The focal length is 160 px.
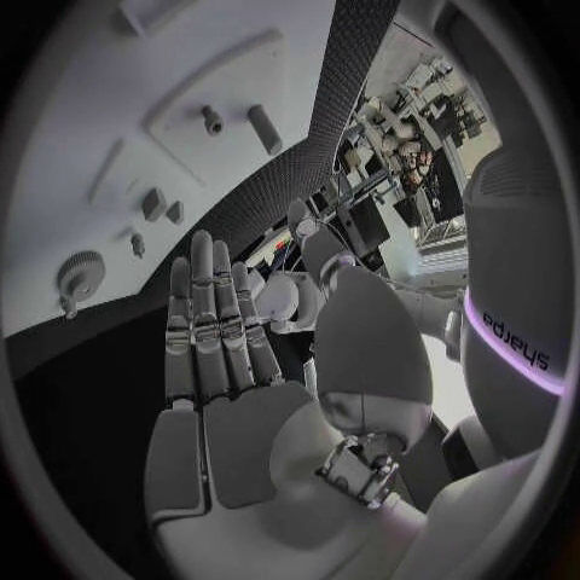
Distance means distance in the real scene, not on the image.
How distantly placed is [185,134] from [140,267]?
0.617 ft

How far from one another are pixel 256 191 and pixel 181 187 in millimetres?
161

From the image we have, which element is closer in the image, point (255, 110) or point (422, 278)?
point (255, 110)

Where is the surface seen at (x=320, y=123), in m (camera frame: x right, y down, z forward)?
(0.056, -0.213, 0.206)

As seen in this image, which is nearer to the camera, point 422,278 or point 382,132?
point 382,132

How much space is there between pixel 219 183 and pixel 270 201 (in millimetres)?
188

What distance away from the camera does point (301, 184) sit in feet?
1.288

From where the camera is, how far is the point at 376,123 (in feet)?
4.945

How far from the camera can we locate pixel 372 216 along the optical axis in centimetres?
107.2

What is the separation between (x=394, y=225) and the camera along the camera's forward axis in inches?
97.41

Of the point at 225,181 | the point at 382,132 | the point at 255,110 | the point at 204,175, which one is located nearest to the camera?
the point at 255,110

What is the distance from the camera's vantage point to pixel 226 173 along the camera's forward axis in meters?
0.181

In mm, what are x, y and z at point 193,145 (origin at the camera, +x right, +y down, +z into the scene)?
(-86, -107, 114)

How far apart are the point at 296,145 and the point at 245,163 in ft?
0.316

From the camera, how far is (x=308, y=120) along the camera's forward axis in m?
0.183

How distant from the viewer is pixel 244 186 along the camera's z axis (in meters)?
0.242

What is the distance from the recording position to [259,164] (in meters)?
0.211

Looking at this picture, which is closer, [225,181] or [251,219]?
[225,181]

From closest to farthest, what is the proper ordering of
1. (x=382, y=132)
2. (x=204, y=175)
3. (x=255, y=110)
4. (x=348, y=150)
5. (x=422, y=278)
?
(x=255, y=110)
(x=204, y=175)
(x=348, y=150)
(x=382, y=132)
(x=422, y=278)

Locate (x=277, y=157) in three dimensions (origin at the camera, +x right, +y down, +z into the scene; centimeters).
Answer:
(-1.4, -16.8, 22.7)

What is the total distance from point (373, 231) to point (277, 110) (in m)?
1.165

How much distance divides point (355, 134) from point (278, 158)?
1059mm

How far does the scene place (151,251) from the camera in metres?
0.191
